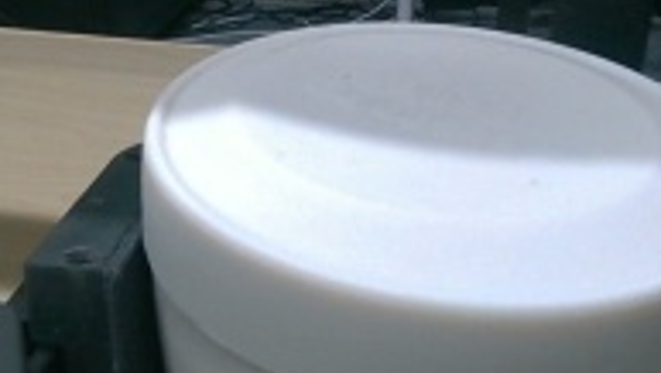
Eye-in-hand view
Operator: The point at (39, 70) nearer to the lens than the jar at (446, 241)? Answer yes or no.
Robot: No.
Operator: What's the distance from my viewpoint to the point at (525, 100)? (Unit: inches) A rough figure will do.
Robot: Approximately 3 in.
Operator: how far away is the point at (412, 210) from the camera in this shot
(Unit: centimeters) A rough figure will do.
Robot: Roughly 6 cm.
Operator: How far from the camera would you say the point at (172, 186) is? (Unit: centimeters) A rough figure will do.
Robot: Maybe 7 cm.
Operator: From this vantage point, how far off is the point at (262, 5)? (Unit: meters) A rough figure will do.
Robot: The depth is 2.04 m.
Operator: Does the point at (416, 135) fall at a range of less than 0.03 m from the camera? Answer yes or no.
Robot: No.
